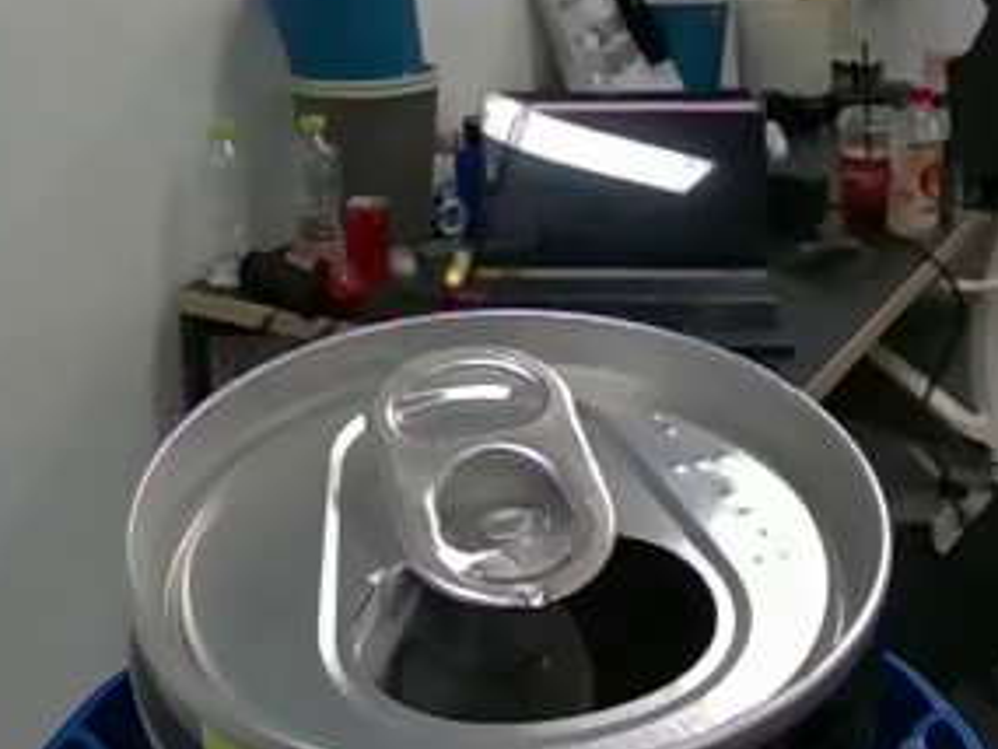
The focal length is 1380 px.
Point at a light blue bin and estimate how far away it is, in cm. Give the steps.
Location: (365, 12)
Endpoints: (279, 26), (415, 9)
Apparent size = √((415 - 279)² + (26 - 9)²) = 137 px
Physical size ≈ 17.4 cm
Distance = focal length · physical size / apparent size = 1380 · 17.4 / 137 = 175.3 cm
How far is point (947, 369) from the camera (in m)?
2.04
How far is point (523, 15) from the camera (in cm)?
236.9
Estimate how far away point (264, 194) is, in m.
1.84
